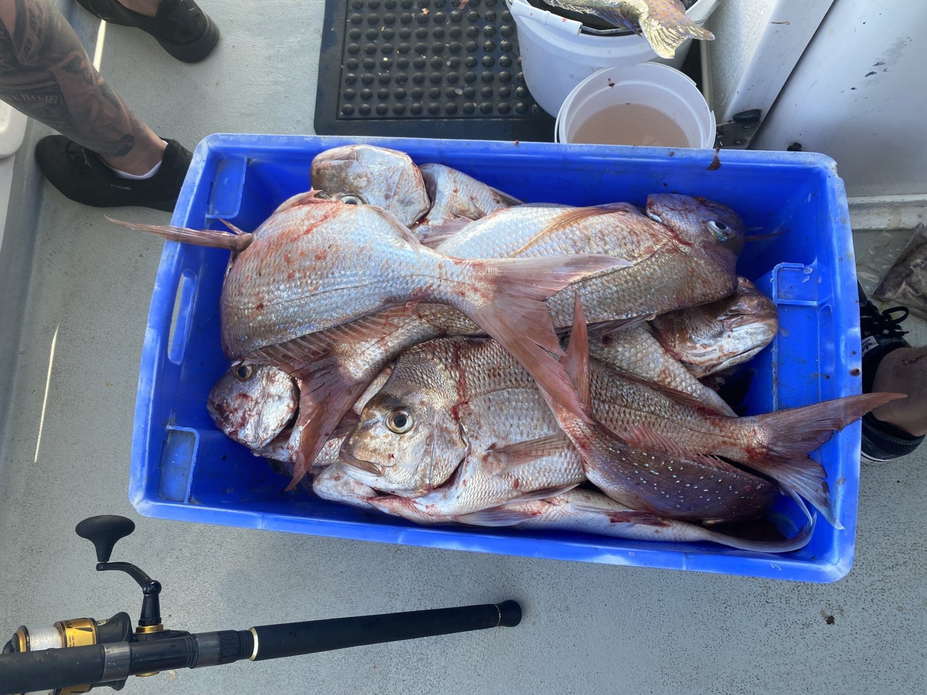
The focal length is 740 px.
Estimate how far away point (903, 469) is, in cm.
93.8
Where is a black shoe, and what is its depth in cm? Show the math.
Location: (104, 182)
Endpoints: (35, 159), (182, 185)
Size in the image = √((182 − 35)² + (185 − 159)²) = 149 px
Actual size ≈ 22.3 cm
Distance from the camera = focal length × actual size / size in the image = 740 × 22.3 / 149 = 110.8 cm
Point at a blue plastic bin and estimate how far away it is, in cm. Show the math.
Location: (529, 173)
Endpoints: (146, 362), (857, 312)
Size in the image = √((857 − 146)² + (362 − 312)²) = 713 px
Actual size ≈ 76.9 cm
Distance from the camera = focal length × actual size / size in the image = 740 × 76.9 / 713 = 79.8 cm
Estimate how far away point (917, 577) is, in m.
0.920
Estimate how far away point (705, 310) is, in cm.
79.3
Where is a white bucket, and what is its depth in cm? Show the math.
Location: (641, 92)
Endpoints: (568, 96), (707, 104)
Size in the image = √((707 − 568)² + (104 − 96)²) = 139 px
Actual size ≈ 16.7 cm
Distance from the camera = focal length × actual size / size in the image = 740 × 16.7 / 139 = 88.9 cm
